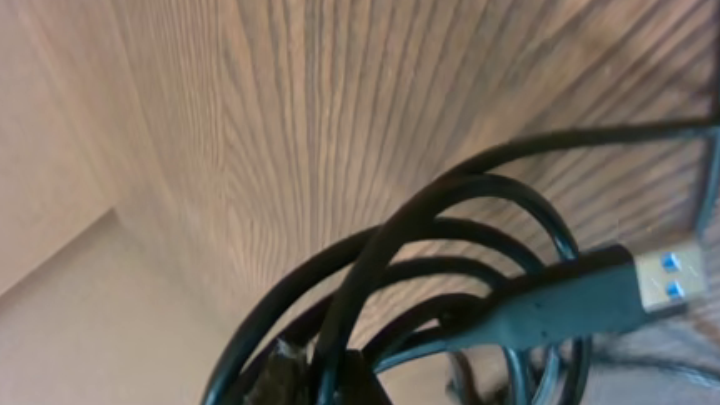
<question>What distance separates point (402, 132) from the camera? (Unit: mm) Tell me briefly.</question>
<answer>Point (402, 132) sits about 212 mm away.</answer>
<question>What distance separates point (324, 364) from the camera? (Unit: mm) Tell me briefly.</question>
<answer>Point (324, 364) sits about 85 mm away.</answer>
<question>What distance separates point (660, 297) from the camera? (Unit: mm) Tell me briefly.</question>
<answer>Point (660, 297) sits about 114 mm away.</answer>
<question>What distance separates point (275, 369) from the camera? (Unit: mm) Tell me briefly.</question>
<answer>Point (275, 369) sits about 81 mm away.</answer>
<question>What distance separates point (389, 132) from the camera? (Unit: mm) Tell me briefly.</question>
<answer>Point (389, 132) sits about 218 mm away.</answer>
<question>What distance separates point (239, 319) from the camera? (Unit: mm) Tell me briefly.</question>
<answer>Point (239, 319) sits about 755 mm away.</answer>
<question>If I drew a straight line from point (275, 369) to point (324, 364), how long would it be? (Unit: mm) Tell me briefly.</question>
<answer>Roughly 8 mm.</answer>
